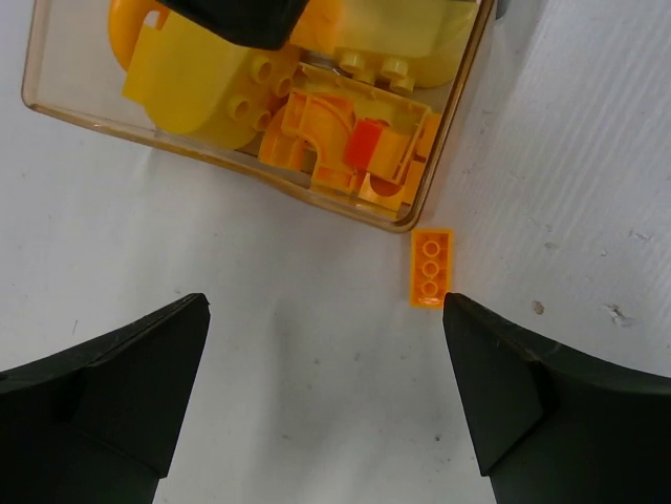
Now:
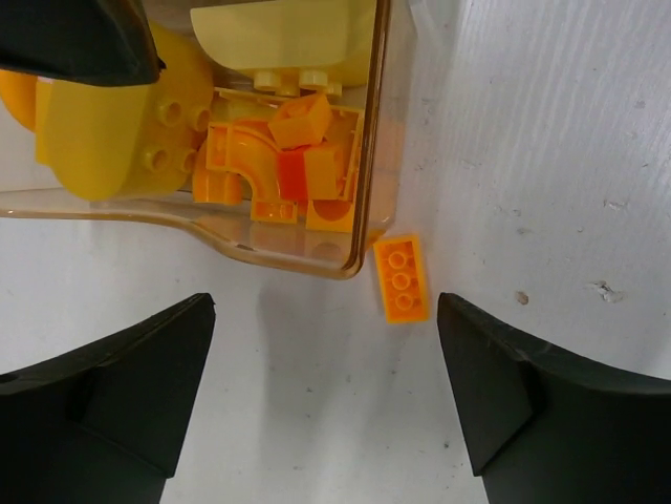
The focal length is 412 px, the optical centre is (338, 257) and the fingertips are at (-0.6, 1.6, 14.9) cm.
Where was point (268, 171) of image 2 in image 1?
[335, 143]
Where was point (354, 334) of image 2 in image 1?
[374, 314]
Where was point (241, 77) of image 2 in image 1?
[321, 59]
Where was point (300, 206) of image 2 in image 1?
[358, 177]
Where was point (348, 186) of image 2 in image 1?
[402, 171]
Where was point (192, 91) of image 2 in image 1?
[281, 59]
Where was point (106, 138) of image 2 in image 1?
[200, 79]
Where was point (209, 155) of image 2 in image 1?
[286, 117]
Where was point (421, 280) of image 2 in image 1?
[449, 272]
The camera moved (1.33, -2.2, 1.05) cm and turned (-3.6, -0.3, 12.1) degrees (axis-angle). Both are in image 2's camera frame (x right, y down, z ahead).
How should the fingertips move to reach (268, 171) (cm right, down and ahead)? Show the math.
In image 1: (335, 143)
Lens distortion: small
Without the rotation = (335, 143) rotated by (3.6, 0.3, -12.1) degrees = (310, 118)
Disparity in y = 118 − 171 = -53 px
Pixels from centre = 118 − 257 = -139 px
Depth = (focal length × move down − pixels from centre × move ahead) ÷ disparity = (412 × (-2.2) − (-139) × 1.05) ÷ (-53) = (-906.4 − (-145.95)) ÷ (-53) = -760.45 ÷ (-53) = 14.3 cm
Right of the camera = (x − centre x) × depth ÷ focal length = (268 − 338) × 14.3 ÷ 412 = -2.4 cm
Down from the camera = (y − centre y) × depth ÷ focal length = (171 − 257) × 14.3 ÷ 412 = -3.0 cm
From the fingertips = (right, down, depth) − fingertips = (-2.4, -3.0, 14.3) − (-0.6, 1.6, 14.9) = (-1.8, -4.6, -0.6) cm
Would the fingertips close on that exact spot? no
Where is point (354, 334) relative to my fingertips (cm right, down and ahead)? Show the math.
In image 1: (374, 314)
Lens distortion: small
Without the rotation = (374, 314) rotated by (3.6, 0.3, -12.1) degrees = (384, 279)
Disparity in y = 279 − 334 = -55 px
Pixels from centre = 279 − 257 = 22 px
Depth = (focal length × move down − pixels from centre × move ahead) ÷ disparity = (412 × (-2.2) − 22 × 1.05) ÷ (-55) = (-906.4 − 23.1) ÷ (-55) = -929.5 ÷ (-55) = 16.9 cm
Right of the camera = (x − centre x) × depth ÷ focal length = (354 − 338) × 16.9 ÷ 412 = 0.7 cm
Down from the camera = (y − centre y) × depth ÷ focal length = (334 − 257) × 16.9 ÷ 412 = 3.2 cm
From the fingertips = (right, down, depth) − fingertips = (0.7, 3.2, 16.9) − (-0.6, 1.6, 14.9) = (1.3, 1.6, 2.0) cm
Would the fingertips close on that exact spot? no
